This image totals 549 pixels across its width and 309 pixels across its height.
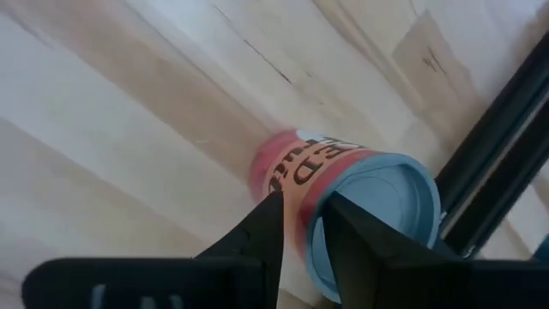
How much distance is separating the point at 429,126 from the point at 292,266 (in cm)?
15.0

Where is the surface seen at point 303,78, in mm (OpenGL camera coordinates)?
(16, 49, -176)

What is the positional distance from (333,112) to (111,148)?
135 millimetres

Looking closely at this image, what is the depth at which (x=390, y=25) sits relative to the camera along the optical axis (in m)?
0.19

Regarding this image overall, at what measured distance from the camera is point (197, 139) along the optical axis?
0.16 metres

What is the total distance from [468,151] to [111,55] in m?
0.26

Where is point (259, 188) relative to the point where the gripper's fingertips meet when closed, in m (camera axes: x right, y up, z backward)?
(-0.020, 0.001, -0.045)

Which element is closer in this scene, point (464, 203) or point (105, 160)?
point (105, 160)

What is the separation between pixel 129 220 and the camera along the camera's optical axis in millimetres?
160

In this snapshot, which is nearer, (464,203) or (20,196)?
(20,196)

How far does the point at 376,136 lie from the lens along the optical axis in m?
0.20

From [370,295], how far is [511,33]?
0.27m

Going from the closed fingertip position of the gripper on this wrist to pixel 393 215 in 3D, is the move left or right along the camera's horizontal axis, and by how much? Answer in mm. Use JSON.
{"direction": "right", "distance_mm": 41}

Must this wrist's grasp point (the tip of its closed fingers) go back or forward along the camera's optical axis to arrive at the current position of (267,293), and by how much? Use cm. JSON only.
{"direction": "back", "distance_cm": 4.8}

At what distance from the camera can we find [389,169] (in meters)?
0.12

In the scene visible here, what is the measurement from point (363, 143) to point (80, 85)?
0.17 m

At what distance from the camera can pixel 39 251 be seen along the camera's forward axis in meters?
0.15

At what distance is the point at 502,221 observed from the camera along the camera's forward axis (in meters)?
0.24

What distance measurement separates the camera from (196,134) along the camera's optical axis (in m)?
0.16

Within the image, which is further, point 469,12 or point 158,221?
point 469,12

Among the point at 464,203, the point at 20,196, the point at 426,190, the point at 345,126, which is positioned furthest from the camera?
the point at 464,203

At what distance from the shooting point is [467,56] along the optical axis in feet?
0.71

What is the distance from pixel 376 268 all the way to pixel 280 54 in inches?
5.45

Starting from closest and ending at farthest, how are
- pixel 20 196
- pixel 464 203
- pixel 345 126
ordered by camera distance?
pixel 20 196 < pixel 345 126 < pixel 464 203

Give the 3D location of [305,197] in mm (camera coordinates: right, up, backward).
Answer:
(11, -16, -105)

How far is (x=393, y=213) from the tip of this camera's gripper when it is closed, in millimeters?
44

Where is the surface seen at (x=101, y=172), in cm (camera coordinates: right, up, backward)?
(-9.5, -0.8, -15.0)
